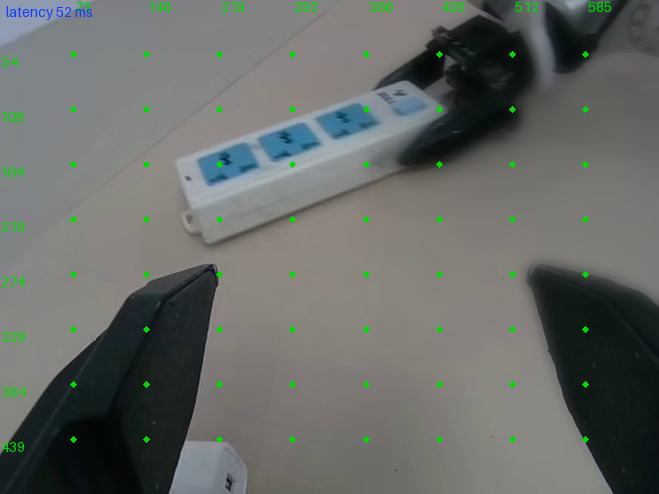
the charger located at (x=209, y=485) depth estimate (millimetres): 181
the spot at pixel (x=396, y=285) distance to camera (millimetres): 265
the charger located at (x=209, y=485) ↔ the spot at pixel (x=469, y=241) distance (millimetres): 188
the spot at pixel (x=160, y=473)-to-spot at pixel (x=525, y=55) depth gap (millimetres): 229
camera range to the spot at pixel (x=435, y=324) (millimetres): 243
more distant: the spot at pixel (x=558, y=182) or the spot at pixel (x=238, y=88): spot at pixel (x=238, y=88)
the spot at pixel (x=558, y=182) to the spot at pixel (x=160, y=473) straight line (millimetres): 299
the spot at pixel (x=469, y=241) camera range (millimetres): 279
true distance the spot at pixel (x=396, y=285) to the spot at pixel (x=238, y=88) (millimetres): 281
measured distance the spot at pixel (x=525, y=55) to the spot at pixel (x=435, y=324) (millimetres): 185
